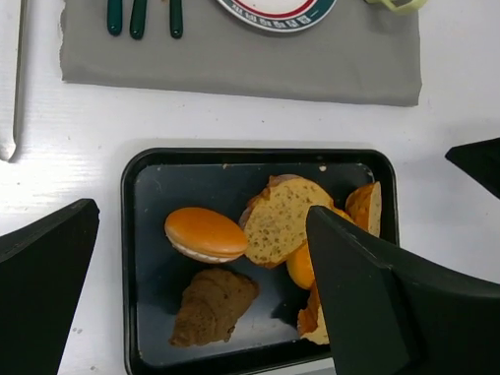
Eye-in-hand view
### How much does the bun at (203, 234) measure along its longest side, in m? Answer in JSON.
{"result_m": 0.083}

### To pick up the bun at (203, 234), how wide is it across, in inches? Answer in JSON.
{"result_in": 2.0}

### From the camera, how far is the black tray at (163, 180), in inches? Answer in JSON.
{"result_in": 16.1}

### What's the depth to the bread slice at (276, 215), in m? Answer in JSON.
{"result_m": 0.414}

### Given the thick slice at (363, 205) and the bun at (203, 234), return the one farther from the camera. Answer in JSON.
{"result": "thick slice"}

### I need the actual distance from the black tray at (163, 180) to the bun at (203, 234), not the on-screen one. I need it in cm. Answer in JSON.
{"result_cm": 7.6}

